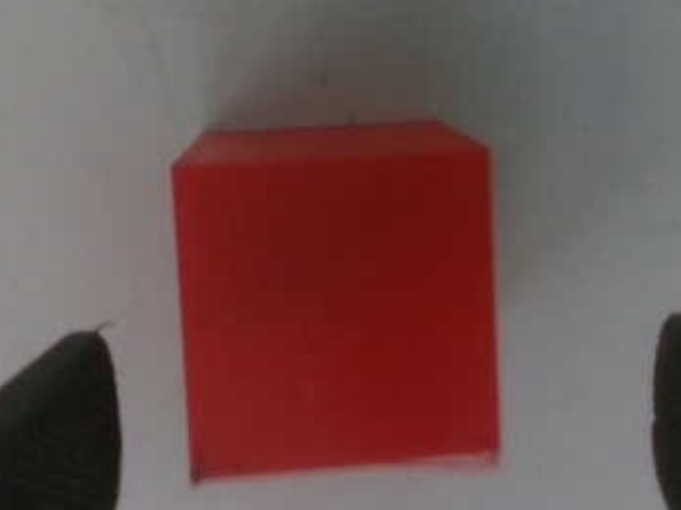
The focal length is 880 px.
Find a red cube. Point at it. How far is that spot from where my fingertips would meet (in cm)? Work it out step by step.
Where the fingertips would meet: at (397, 375), depth: about 11.9 cm
Red cube: at (331, 298), depth: about 12.9 cm
Forward = object depth - fingertip depth = 12.9 - 11.9 = 1.0 cm
Right of the fingertips: about -0.9 cm
Down from the fingertips: about -0.9 cm
Straight-line distance = sqrt(forward^2 + right^2 + down^2) = sqrt(1.0^2 + (-0.9)^2 + (-0.9)^2) = 1.6 cm
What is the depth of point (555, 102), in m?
0.178
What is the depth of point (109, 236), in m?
0.176
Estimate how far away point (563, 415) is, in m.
0.188
